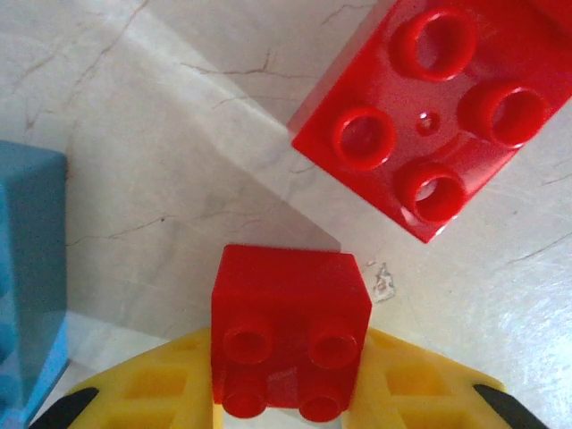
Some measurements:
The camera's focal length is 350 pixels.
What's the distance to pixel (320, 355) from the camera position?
Its depth is about 70 millimetres.

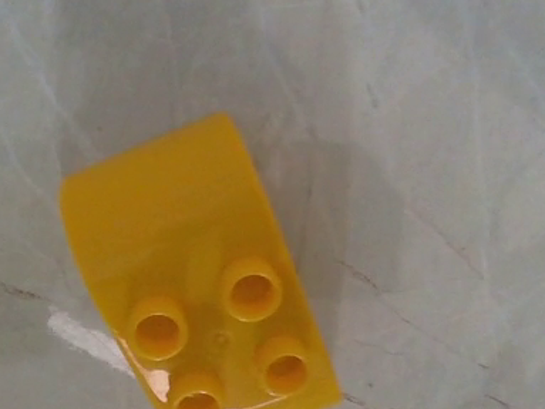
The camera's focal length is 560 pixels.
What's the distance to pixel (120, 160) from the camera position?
Its depth is about 96 millimetres.

